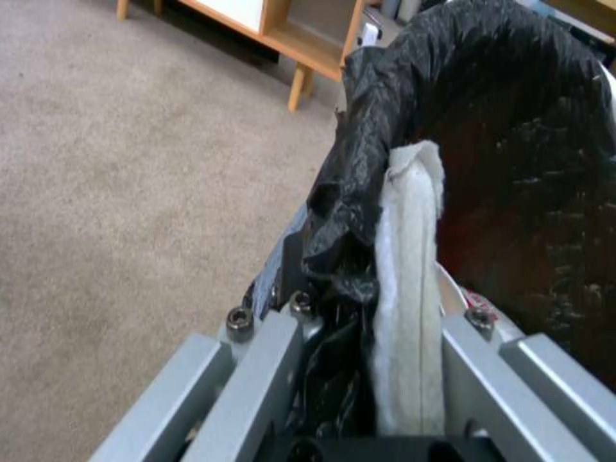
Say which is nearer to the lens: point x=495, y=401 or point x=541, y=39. Point x=495, y=401
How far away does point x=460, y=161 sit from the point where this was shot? 179 millimeters
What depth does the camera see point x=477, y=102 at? 155 millimeters
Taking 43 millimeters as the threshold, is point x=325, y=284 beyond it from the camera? Yes
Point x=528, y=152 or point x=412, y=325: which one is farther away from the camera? Point x=528, y=152
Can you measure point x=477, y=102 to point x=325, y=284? 118 millimeters
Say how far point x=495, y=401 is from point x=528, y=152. 153 millimeters
